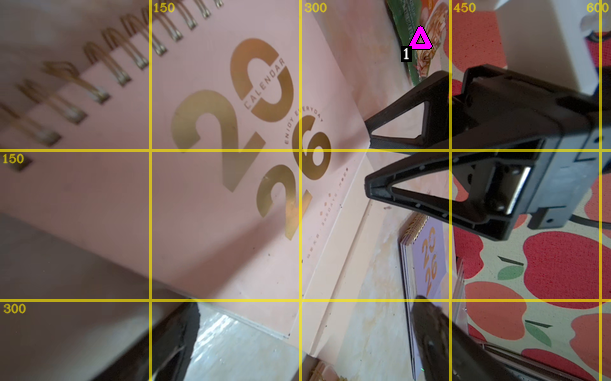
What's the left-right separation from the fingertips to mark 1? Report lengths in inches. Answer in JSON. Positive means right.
{"right_in": 5.6}
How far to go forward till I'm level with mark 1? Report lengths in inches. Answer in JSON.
{"value_in": 9.6}
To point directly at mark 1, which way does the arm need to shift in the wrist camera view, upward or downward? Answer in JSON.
{"value": "up"}
